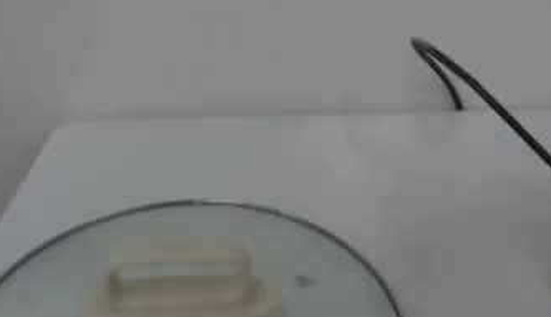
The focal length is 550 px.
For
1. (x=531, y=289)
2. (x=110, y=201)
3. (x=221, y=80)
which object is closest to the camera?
(x=531, y=289)

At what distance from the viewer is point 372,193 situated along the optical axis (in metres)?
0.467

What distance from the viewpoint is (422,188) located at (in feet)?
1.563

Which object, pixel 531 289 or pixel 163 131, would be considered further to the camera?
pixel 163 131

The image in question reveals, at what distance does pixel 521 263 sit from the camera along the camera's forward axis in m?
0.391

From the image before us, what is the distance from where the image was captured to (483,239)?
41.4 cm

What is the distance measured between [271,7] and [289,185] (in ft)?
0.613

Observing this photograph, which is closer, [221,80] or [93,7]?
[93,7]

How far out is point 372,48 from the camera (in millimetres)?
582

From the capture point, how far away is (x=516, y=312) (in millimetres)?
348

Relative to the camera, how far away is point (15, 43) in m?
0.542

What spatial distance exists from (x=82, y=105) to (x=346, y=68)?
0.922ft

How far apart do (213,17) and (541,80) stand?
367 millimetres

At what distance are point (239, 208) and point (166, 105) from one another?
201mm

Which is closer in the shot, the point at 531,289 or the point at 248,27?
the point at 531,289

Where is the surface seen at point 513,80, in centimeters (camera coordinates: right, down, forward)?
(26.2, -8.4, 61.8)

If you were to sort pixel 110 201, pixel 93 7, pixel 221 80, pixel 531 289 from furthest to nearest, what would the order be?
pixel 221 80
pixel 93 7
pixel 110 201
pixel 531 289

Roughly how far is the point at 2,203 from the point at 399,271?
0.472m

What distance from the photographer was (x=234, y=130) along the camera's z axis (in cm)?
56.4

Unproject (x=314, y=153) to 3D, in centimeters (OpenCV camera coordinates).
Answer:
(3.7, -0.4, 52.5)

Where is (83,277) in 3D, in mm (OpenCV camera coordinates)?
(-130, 81, 361)

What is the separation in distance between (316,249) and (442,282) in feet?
0.293

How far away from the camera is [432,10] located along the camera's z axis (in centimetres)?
56.9
